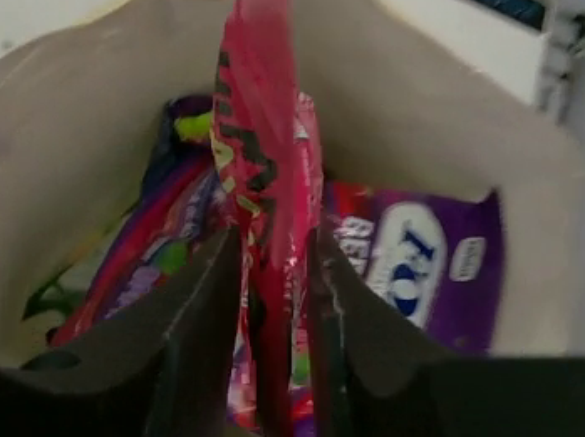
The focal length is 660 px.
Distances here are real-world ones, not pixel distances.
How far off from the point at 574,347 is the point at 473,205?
268 mm

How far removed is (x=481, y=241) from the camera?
10.40 inches

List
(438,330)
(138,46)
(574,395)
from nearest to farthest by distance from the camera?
(574,395) < (438,330) < (138,46)

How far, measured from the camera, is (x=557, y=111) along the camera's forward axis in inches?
22.84

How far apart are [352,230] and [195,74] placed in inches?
3.72

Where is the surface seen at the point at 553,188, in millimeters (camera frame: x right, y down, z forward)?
(95, -11, 237)

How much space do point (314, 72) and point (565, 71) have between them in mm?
389

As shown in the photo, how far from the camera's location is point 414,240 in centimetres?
27.7

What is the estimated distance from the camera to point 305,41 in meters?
0.262

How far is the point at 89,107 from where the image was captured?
0.775ft

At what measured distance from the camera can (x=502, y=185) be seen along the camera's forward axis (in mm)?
252

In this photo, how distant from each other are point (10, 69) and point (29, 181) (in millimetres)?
47

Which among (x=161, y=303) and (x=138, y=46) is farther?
(x=138, y=46)

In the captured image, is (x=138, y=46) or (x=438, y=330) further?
(x=138, y=46)

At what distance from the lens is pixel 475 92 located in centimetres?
23.6

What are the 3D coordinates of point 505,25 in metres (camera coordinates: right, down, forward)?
(0.182, -0.165, 0.546)

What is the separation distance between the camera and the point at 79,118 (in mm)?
234

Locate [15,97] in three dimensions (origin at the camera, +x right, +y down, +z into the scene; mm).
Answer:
(-84, -37, 196)

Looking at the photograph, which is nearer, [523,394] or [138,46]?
[523,394]

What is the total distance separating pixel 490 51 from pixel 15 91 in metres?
0.436

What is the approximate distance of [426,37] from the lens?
0.745ft

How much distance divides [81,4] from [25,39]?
0.151 feet

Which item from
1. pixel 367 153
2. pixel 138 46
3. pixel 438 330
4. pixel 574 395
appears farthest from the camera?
pixel 367 153
